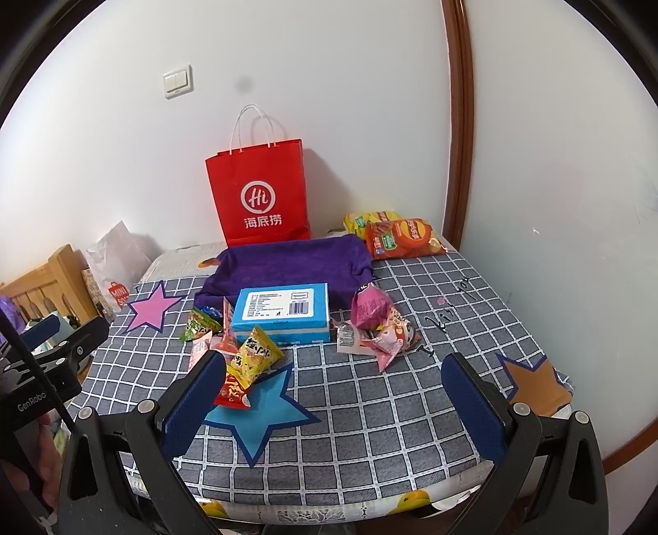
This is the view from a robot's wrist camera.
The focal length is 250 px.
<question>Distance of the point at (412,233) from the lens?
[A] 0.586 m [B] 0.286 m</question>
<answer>[A] 0.586 m</answer>
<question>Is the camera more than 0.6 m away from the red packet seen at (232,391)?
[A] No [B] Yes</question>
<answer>[A] No</answer>
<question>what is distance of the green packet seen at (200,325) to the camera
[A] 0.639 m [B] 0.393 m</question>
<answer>[B] 0.393 m</answer>
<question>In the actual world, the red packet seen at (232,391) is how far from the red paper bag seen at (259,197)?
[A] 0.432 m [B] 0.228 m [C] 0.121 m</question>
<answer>[A] 0.432 m</answer>
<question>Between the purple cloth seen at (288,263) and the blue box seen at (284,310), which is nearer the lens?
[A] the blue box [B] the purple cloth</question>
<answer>[A] the blue box</answer>
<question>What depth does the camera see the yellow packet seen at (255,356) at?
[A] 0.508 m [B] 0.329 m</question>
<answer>[B] 0.329 m</answer>
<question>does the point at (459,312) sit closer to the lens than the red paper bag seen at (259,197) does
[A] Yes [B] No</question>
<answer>[A] Yes</answer>
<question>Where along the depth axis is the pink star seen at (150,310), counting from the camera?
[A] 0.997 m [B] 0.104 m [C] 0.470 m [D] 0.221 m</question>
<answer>[C] 0.470 m</answer>
